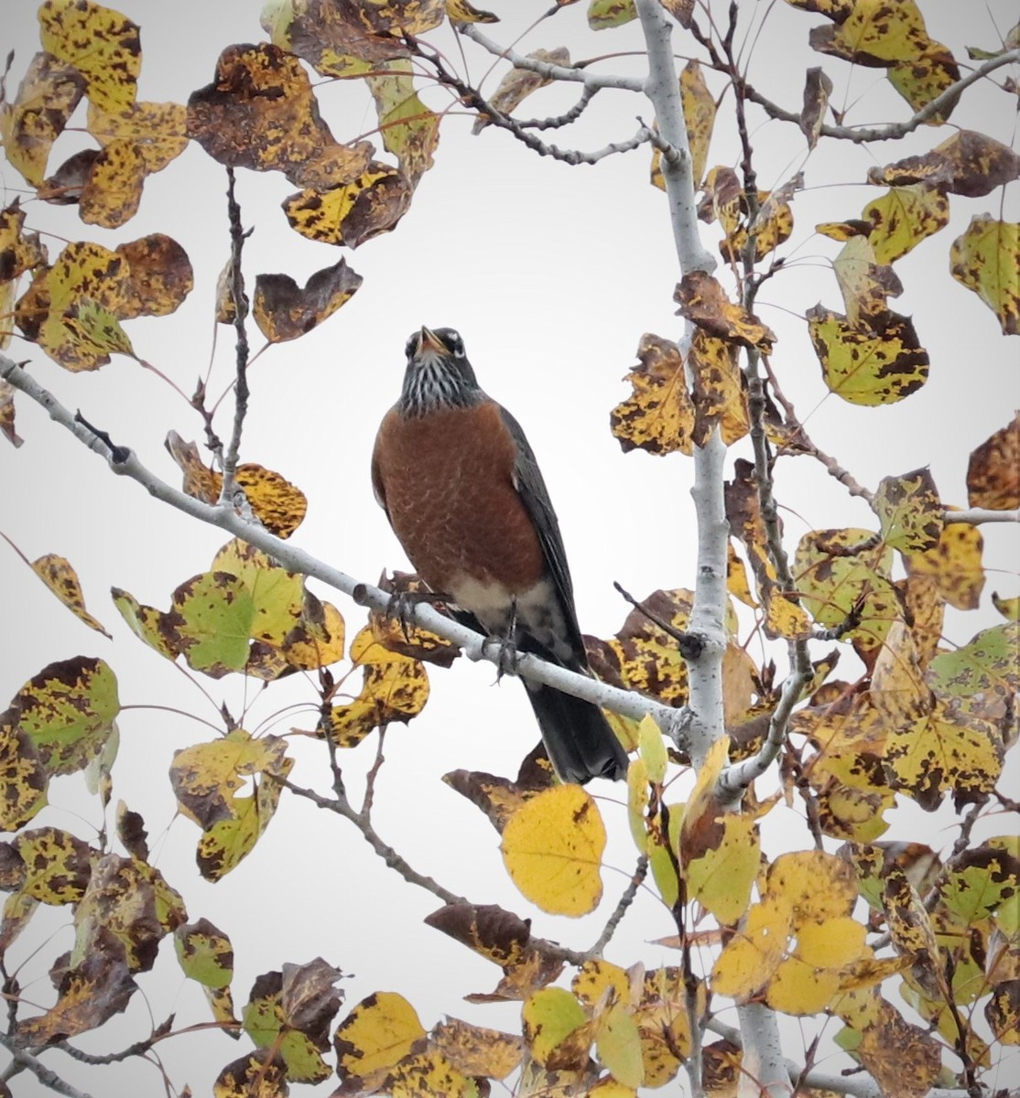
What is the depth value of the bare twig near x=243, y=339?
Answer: About 0.918 metres
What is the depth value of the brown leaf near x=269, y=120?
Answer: About 0.854 metres
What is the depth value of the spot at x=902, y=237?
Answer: About 0.935 metres
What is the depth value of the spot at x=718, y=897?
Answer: About 0.721 metres
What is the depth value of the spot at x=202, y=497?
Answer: About 1.018 metres
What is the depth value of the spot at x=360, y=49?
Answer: About 0.845 metres
